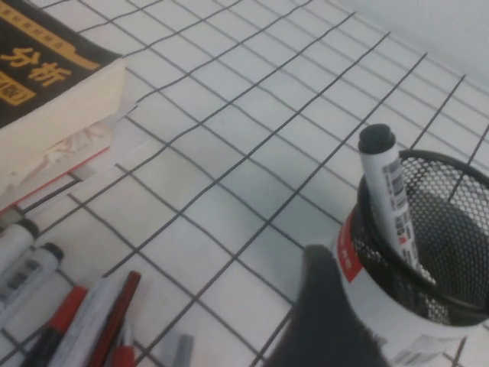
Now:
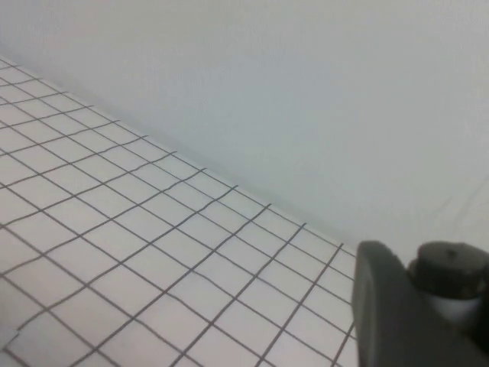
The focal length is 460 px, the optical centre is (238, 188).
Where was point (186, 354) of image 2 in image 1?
[276, 133]
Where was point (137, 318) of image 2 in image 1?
[233, 103]
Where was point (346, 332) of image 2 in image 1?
[423, 130]
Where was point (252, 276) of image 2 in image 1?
[336, 79]
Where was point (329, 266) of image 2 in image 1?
[412, 76]
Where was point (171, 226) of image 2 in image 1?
[258, 31]
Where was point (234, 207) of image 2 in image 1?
[318, 18]
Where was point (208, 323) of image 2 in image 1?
[296, 112]
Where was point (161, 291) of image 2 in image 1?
[253, 84]
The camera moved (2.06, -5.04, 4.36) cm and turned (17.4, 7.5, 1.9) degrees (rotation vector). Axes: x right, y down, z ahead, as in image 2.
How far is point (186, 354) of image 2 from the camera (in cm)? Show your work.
In image 1: (276, 133)
Lens distortion: small
Without the rotation = (276, 133) rotated by (-17.4, -7.5, -1.9) degrees = (216, 274)
Parallax in y = 274 - 354 = -80 px
Pixels from centre = 274 - 188 = 86 px
Depth = (focal length * move down - pixels from centre * move ahead) / parallax = (460 * (-5.04) - 86 * 4.36) / (-80) = (-2318.4 - 374.96) / (-80) = -2693.36 / (-80) = 33.7 cm
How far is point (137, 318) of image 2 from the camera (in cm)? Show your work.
In image 1: (233, 103)
Lens distortion: small
Without the rotation = (233, 103) rotated by (-17.4, -7.5, -1.9) degrees = (172, 245)
Parallax in y = 245 - 318 = -73 px
Pixels from centre = 245 - 188 = 57 px
Depth = (focal length * move down - pixels from centre * move ahead) / parallax = (460 * (-5.04) - 57 * 4.36) / (-73) = (-2318.4 - 248.52) / (-73) = -2566.92 / (-73) = 35.2 cm
